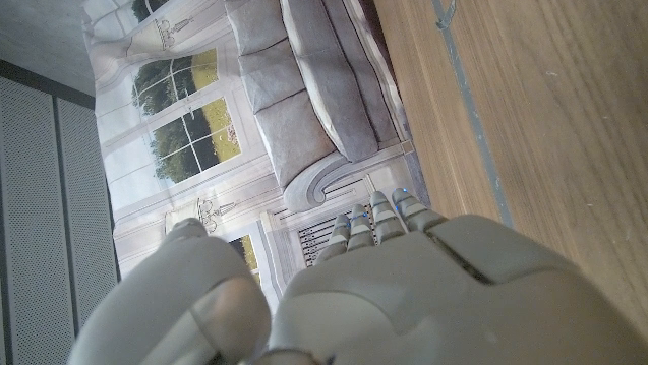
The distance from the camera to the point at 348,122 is 0.56 m.
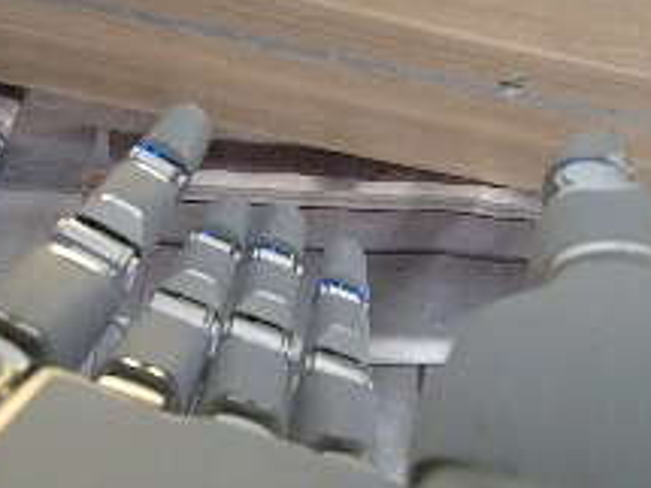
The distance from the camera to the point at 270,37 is 0.53 m.
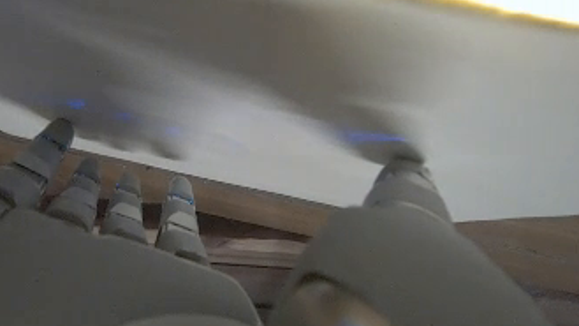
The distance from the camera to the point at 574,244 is 0.27 m.
